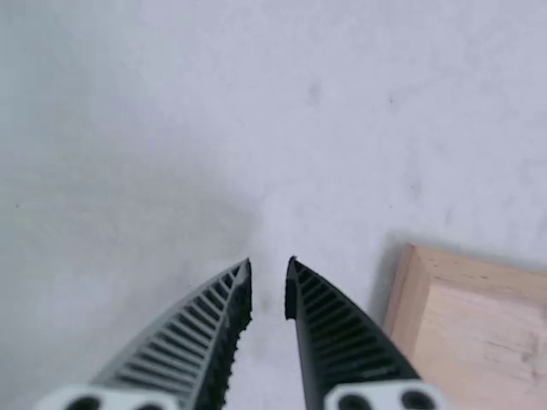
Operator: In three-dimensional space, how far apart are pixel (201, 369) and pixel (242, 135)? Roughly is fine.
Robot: Close to 84 millimetres.
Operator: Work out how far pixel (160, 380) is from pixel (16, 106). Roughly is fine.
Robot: About 118 millimetres apart.
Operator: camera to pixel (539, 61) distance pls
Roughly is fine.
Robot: Close to 140 millimetres.
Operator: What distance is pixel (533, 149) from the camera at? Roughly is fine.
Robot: 142 millimetres.
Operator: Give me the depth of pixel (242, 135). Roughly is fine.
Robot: Close to 141 millimetres.
